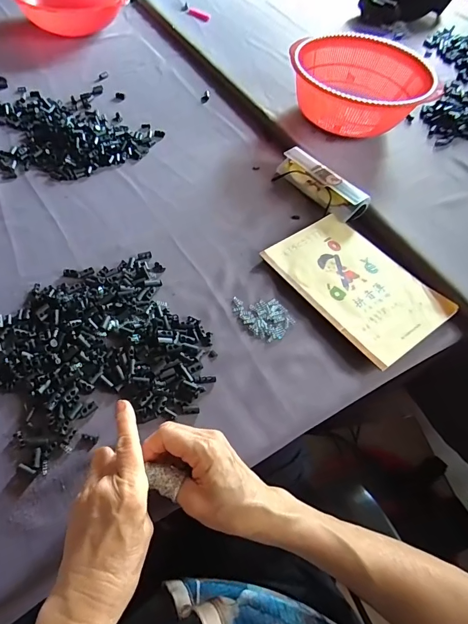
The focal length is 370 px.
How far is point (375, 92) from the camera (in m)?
0.61
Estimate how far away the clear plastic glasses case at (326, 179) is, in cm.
56.4
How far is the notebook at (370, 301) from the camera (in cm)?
48.3
